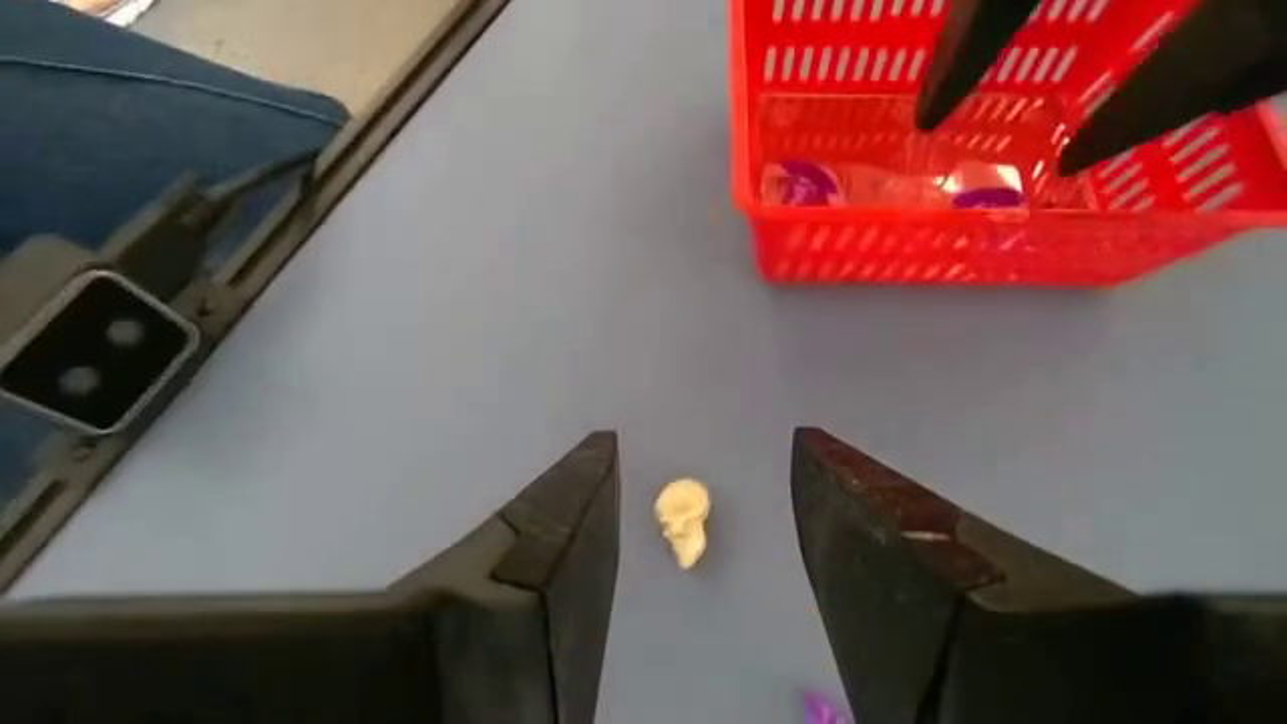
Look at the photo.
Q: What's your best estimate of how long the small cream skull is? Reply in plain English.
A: 2.5 cm or so.
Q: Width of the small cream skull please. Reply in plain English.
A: I'd estimate 1.5 cm.
